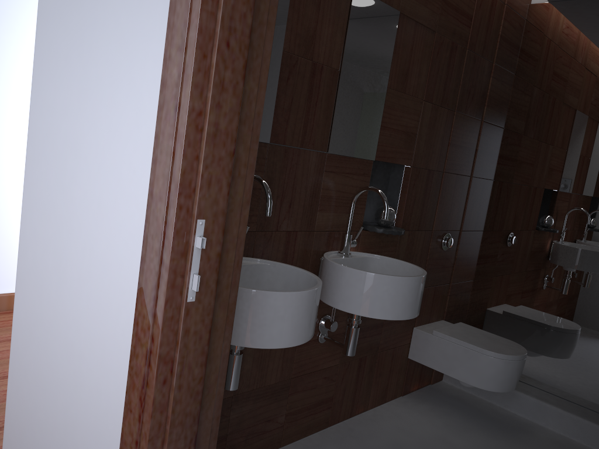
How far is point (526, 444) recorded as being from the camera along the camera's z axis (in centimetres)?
259

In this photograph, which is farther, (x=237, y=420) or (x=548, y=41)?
(x=548, y=41)

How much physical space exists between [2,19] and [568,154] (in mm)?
3288

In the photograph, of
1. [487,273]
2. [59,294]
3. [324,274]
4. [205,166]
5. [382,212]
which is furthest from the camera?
[487,273]

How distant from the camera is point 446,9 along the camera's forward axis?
8.04 ft

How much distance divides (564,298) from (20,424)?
2693 millimetres

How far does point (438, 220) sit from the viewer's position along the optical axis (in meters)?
2.80

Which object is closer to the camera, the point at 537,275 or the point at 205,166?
the point at 205,166

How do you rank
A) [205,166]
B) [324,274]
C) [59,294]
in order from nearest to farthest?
[205,166] < [59,294] < [324,274]

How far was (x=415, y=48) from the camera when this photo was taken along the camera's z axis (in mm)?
2341

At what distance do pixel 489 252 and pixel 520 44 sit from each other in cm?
125

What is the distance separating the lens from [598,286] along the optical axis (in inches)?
110

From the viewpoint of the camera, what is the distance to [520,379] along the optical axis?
3061 mm

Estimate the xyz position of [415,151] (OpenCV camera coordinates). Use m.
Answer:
(0.56, -0.35, 2.51)

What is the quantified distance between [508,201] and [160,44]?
2664mm

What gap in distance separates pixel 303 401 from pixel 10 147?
7.58 ft

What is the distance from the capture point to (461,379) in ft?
8.70

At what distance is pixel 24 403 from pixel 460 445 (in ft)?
6.40

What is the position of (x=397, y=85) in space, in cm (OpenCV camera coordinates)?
(44, -62, 230)

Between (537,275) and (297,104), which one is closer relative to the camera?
(297,104)

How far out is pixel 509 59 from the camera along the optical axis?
3.00m

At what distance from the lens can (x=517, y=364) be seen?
2.56 meters

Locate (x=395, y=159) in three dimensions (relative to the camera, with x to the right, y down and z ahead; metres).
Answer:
(0.44, -0.30, 2.40)
